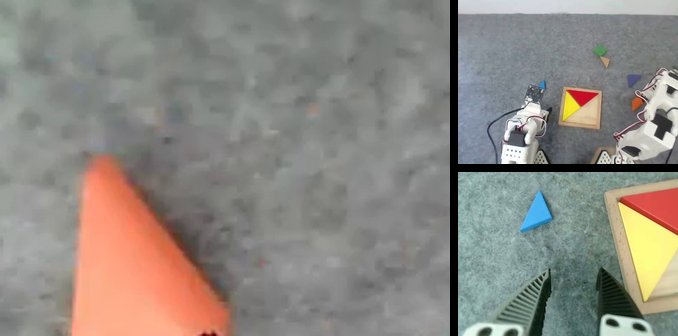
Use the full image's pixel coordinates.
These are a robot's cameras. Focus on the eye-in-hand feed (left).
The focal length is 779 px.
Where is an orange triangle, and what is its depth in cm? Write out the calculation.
Pixel: (129, 291)
Edge pixels: (75, 284), (217, 296)
Apparent size = sqrt((217 - 75)**2 + (296 - 284)**2) = 143 px
Actual size ~ 2.4 cm
Distance = focal length * actual size / apparent size = 779 * 2.4 / 143 = 13.1 cm
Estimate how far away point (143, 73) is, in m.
0.117
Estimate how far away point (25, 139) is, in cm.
12.3
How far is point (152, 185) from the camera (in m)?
0.126
